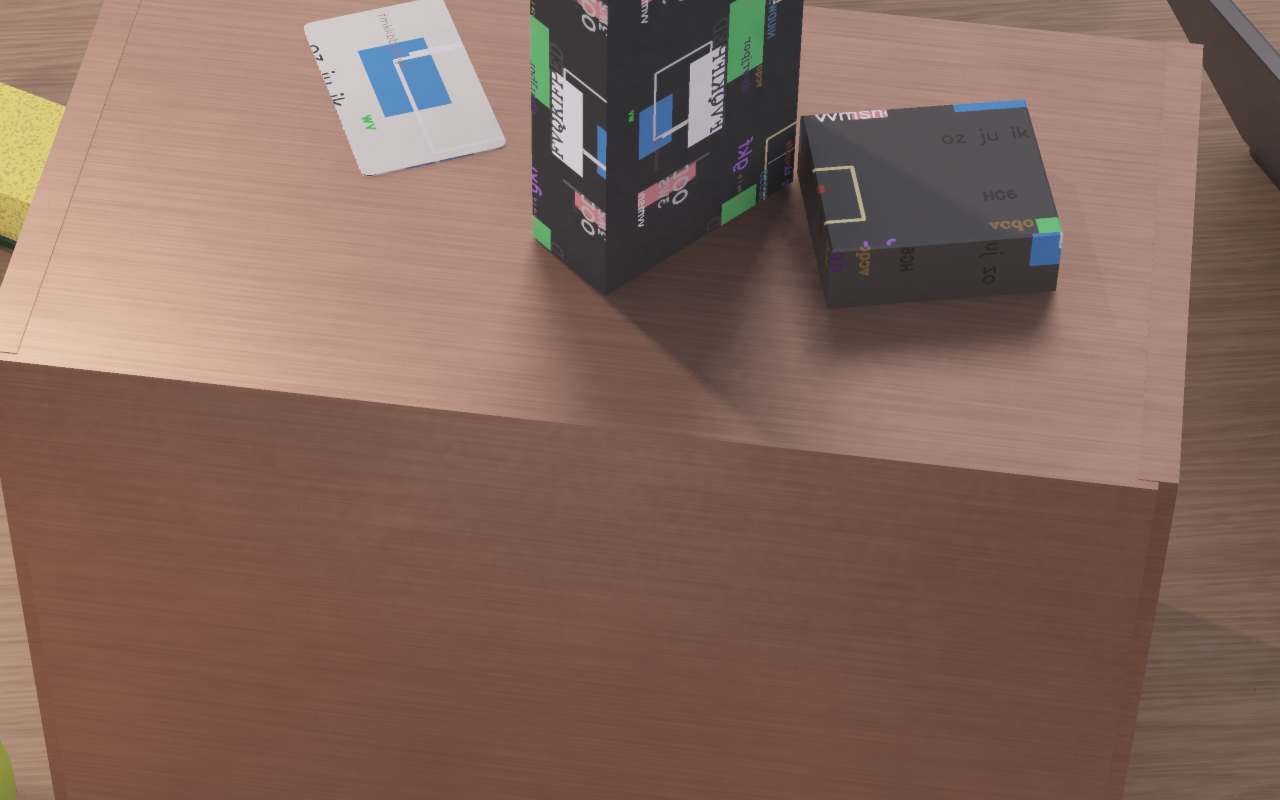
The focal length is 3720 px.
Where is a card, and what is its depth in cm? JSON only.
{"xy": [403, 87], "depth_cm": 136.3}
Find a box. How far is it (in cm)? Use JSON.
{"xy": [928, 204], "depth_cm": 128.4}
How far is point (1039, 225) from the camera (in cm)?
127.8
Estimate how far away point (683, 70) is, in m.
1.245
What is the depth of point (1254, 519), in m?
1.640
